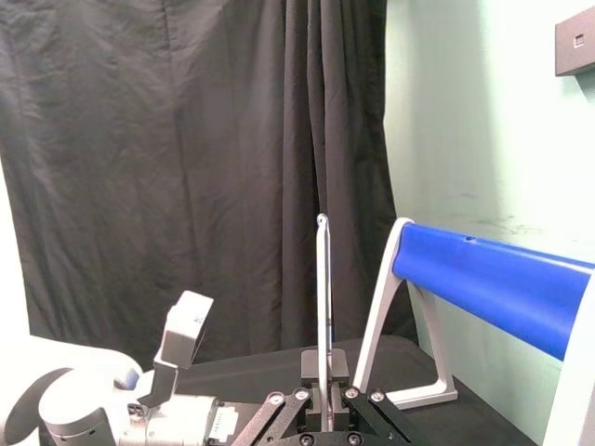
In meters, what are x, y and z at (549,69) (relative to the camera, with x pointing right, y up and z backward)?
(0.460, 0.296, -0.670)

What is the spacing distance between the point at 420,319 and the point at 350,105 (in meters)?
0.67

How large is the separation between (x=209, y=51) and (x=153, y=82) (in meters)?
0.21

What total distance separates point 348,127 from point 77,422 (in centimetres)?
78.6

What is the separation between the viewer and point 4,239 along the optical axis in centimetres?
134.0

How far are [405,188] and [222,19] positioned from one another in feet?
2.62

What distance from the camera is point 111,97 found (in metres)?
1.22

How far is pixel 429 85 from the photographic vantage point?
1047 millimetres

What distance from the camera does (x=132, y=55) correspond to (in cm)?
119.2

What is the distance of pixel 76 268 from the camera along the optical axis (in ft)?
4.33

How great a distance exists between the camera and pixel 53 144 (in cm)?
127.7

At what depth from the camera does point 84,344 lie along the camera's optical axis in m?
1.35

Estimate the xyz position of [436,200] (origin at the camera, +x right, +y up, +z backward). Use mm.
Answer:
(395, 84, -1068)

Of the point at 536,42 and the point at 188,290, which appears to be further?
the point at 188,290

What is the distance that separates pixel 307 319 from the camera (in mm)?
1072

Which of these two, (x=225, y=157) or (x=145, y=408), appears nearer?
(x=145, y=408)

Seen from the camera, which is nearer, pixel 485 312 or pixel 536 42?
pixel 485 312
